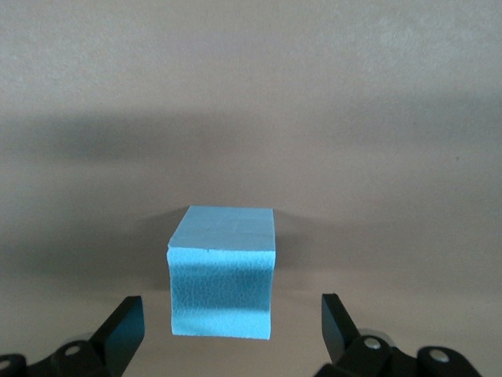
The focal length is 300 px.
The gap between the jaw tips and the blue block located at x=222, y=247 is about 3.3 cm.
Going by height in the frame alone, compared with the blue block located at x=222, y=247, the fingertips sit lower.
